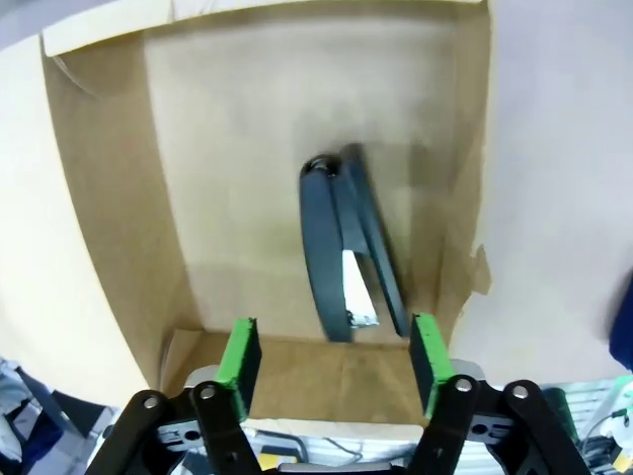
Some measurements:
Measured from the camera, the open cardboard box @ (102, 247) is 178 millimeters away.
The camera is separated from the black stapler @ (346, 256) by 213 millimeters.
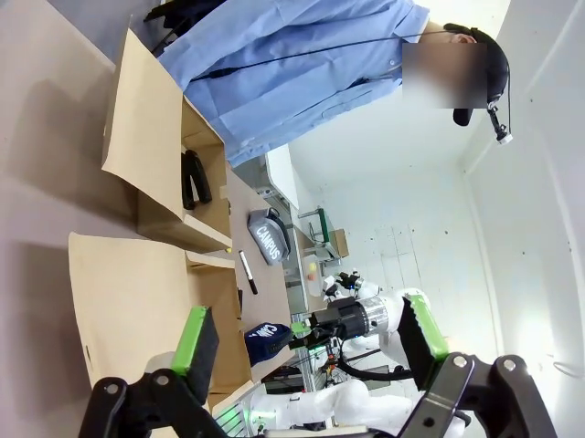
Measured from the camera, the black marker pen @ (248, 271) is 902 millimeters away.
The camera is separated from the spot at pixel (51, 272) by 300 millimeters.
